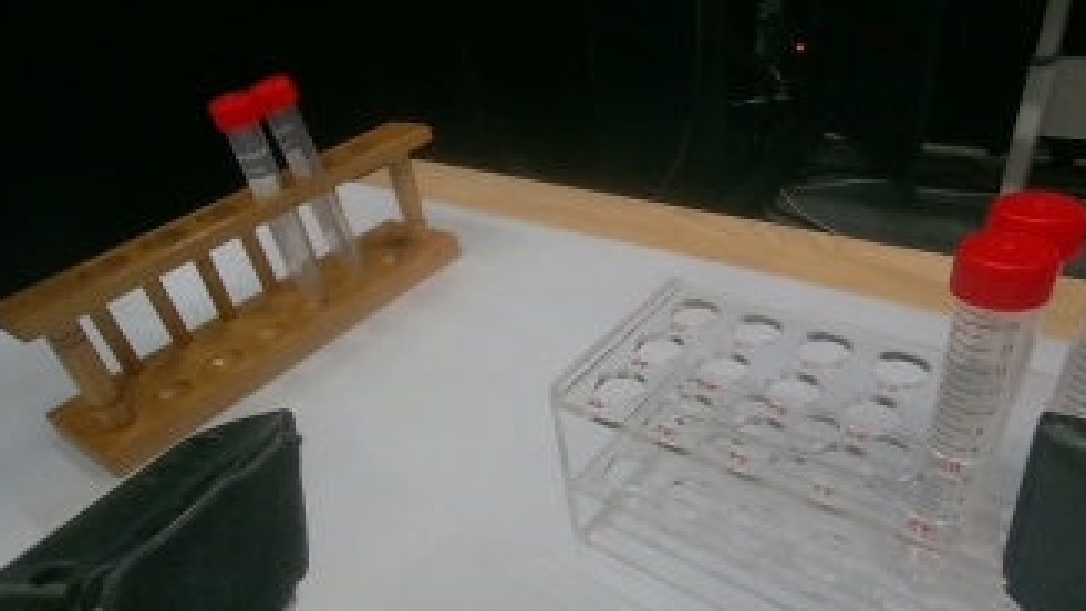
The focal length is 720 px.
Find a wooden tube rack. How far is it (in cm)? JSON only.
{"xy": [137, 406], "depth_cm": 35.9}
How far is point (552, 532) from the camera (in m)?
0.279
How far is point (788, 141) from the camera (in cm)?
189.4
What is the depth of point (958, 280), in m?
0.166
